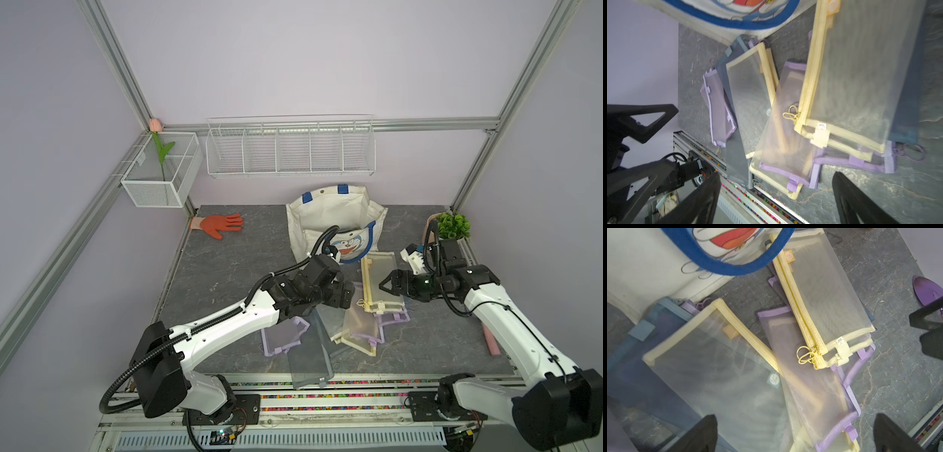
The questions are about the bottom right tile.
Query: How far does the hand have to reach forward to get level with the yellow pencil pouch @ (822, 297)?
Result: around 22.8 centimetres
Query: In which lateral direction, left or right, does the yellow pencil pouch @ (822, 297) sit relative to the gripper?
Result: right
